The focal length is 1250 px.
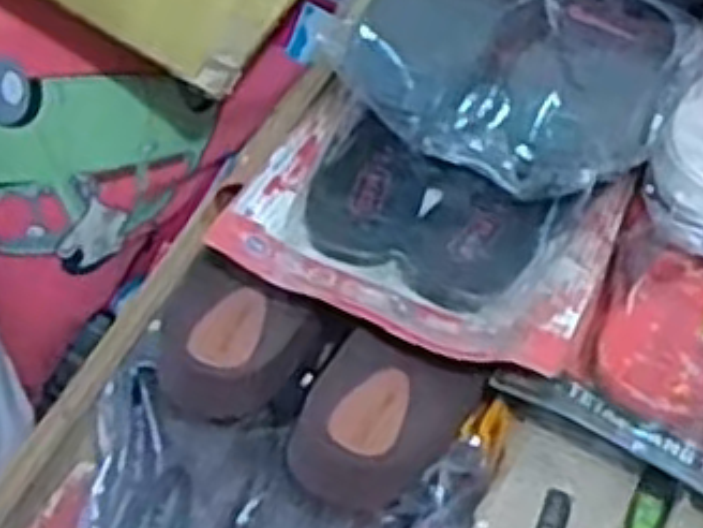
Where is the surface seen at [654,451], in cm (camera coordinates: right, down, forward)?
(16.0, 9.9, 65.4)

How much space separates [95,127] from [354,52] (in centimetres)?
40.7

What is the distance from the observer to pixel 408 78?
70.2cm

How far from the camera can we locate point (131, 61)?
1.061 meters

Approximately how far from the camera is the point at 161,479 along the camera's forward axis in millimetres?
702

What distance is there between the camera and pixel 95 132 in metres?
1.066

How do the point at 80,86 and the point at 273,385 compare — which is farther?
the point at 80,86

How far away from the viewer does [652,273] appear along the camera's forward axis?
0.705 m

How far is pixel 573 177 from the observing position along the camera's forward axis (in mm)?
702

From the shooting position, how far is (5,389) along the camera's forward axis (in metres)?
1.018

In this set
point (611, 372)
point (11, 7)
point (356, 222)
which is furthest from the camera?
point (11, 7)

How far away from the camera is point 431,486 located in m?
0.691

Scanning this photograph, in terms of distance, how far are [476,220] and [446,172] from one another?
0.041m

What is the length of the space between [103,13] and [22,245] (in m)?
0.238

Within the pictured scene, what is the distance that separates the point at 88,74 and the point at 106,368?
38.8cm

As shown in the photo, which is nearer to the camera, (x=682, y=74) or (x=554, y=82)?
(x=554, y=82)

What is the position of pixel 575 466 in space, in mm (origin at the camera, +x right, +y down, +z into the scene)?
(120, 108, 668)

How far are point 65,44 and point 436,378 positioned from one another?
0.529 metres

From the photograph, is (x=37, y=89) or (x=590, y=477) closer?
(x=590, y=477)

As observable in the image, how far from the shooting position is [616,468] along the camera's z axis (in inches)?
26.15

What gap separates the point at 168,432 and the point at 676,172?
1.047ft

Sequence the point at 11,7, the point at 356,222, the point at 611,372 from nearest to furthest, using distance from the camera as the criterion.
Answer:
the point at 611,372
the point at 356,222
the point at 11,7

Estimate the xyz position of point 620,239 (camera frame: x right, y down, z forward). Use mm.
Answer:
(158, -14, 726)
